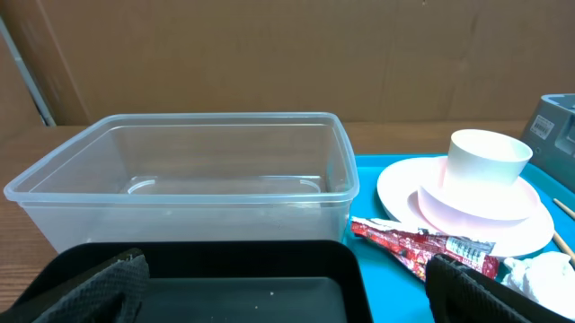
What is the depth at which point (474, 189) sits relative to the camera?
0.993ft

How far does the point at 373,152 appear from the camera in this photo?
1.636 feet

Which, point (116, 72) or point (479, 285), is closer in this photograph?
point (479, 285)

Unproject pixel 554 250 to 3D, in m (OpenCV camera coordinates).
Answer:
(0.276, 0.092, 0.300)

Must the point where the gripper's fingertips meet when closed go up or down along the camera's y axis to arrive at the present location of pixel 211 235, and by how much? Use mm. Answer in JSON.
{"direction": "down", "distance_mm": 35}

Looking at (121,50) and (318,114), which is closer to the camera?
(318,114)

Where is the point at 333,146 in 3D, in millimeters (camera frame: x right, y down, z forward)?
(54, -19, 352)

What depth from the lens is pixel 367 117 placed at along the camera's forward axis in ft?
1.990

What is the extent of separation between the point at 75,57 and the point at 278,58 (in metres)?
0.404

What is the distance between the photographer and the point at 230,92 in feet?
1.949

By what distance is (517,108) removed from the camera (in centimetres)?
58.6

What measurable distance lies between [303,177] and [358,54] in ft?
0.895

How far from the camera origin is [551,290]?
0.691 ft

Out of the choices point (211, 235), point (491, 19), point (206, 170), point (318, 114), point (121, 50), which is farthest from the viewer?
point (121, 50)

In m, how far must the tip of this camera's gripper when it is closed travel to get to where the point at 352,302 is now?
0.175

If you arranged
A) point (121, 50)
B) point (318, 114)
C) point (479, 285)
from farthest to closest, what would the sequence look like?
1. point (121, 50)
2. point (318, 114)
3. point (479, 285)

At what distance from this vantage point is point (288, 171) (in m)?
0.429

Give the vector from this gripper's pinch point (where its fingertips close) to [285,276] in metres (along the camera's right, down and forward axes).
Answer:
(-0.002, 0.077, 0.186)

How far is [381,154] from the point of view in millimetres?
464

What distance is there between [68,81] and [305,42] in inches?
19.53

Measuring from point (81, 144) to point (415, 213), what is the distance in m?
0.400

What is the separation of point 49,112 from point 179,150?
0.446 meters

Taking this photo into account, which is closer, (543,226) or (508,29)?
(543,226)

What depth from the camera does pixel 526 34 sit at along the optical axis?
51.7 cm

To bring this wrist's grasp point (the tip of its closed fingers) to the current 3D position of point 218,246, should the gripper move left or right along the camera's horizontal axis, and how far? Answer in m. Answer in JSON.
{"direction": "left", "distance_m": 0.062}

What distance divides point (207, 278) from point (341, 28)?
1.514ft

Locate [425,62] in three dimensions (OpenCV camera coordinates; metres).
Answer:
(0.257, -0.189, 0.545)
